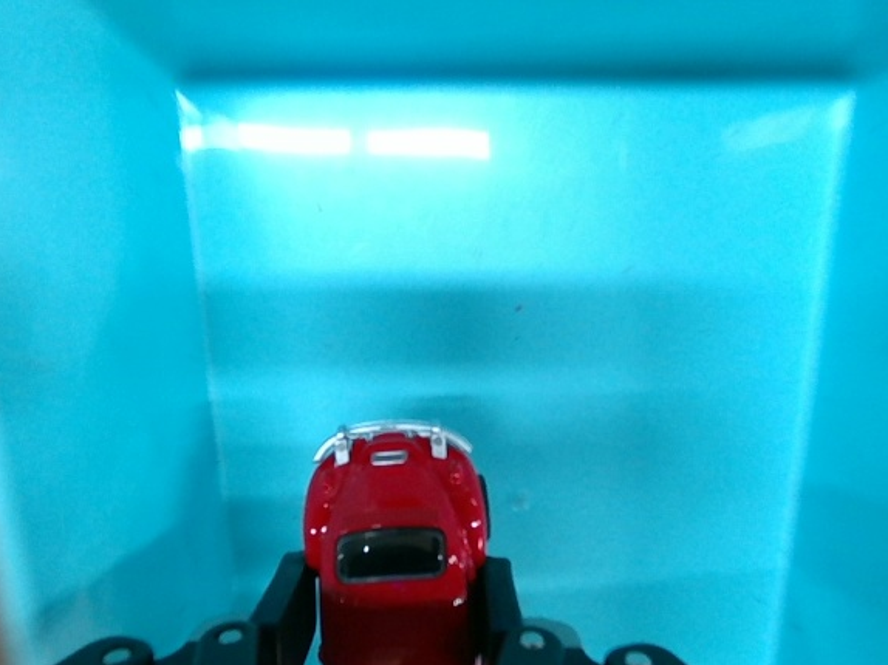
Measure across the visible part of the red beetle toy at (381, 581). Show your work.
Physical size ≈ 3.5 cm
Edges: (321, 581), (474, 581)
Size in pixels = 474 - 321 = 153 px
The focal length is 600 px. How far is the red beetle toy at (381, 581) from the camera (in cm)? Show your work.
Distance = focal length × physical size / size in pixels = 600 × 3.5 / 153 = 13.7 cm
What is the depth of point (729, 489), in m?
0.23
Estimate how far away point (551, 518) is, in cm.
22.8
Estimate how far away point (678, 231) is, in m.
0.21
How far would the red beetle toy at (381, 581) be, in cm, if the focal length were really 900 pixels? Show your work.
Distance = focal length × physical size / size in pixels = 900 × 3.5 / 153 = 20.6 cm
